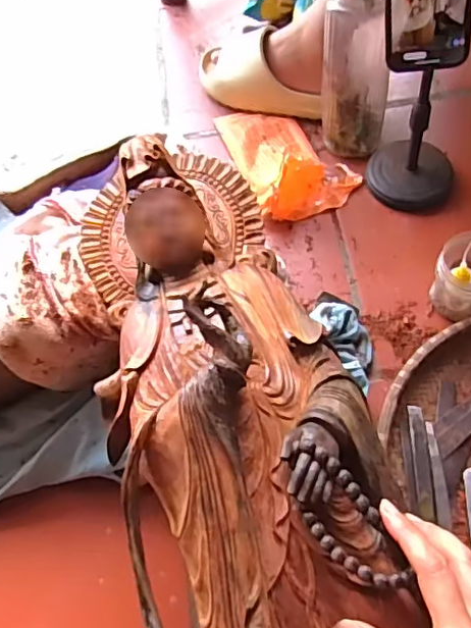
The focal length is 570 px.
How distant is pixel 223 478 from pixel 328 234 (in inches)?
17.67

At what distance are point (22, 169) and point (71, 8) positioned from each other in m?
0.362

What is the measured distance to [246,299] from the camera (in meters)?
0.445

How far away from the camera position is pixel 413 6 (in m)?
0.543

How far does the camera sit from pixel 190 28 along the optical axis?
37.84 inches

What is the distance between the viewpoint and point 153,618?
0.376 metres

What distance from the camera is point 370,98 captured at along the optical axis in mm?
753

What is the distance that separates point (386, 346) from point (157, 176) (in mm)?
327

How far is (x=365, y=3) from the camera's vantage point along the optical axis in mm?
598

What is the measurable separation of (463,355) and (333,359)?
243 mm

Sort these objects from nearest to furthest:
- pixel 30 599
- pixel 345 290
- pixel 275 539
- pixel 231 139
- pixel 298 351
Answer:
1. pixel 275 539
2. pixel 298 351
3. pixel 30 599
4. pixel 345 290
5. pixel 231 139

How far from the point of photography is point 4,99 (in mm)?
900

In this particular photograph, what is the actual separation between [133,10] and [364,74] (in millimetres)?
478

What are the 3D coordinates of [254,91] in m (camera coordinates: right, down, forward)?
(0.028, -0.324, 0.825)

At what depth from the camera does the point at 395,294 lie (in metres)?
0.668

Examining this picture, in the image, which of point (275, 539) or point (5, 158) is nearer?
point (275, 539)

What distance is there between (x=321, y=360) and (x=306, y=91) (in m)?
0.491

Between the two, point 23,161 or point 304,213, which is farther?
point 23,161

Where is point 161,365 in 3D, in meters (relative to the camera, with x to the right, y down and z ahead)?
(-0.054, 0.038, 0.421)

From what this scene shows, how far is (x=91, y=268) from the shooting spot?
0.547m

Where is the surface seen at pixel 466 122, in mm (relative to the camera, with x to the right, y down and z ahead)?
(344, -285, 832)

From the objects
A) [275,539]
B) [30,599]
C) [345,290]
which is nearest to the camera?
[275,539]
